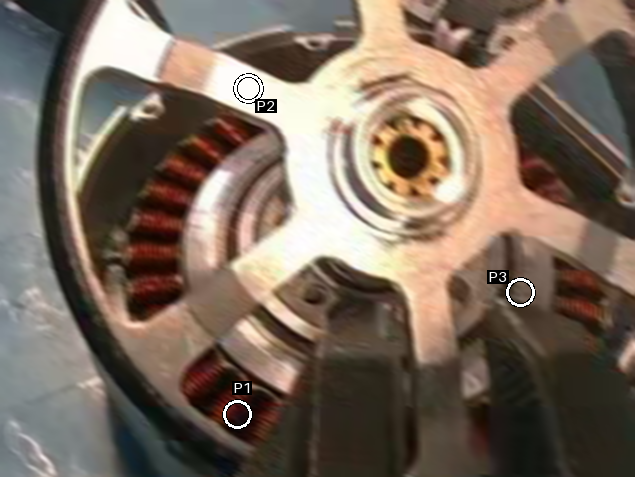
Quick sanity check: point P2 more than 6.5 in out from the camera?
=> no
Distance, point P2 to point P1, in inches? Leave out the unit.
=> 1.6
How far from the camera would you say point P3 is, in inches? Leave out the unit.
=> 4.2
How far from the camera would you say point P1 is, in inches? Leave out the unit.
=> 4.1
